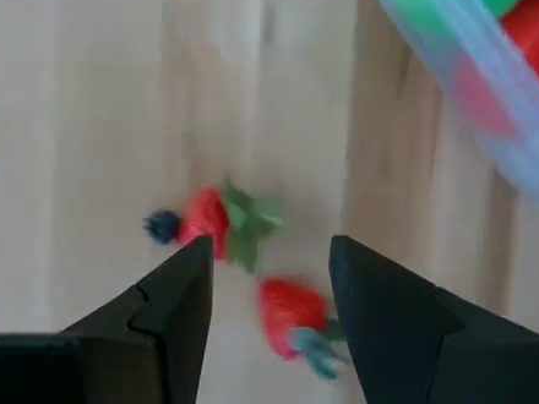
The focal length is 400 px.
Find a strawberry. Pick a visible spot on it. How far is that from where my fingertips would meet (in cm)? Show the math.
Where the fingertips would meet: pixel (280, 256), depth ≈ 11.0 cm
Strawberry: pixel (293, 307), depth ≈ 17.8 cm
Forward = object depth − fingertip depth = 17.8 − 11.0 = 6.8 cm
Right of the fingertips ≈ 1.2 cm
Down from the fingertips ≈ 3.5 cm
Distance = √(forward² + right² + down²) = √(6.8² + 1.2² + 3.5²) = 7.7 cm
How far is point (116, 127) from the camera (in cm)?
18.7
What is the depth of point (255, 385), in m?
0.195
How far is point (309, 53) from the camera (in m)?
0.188
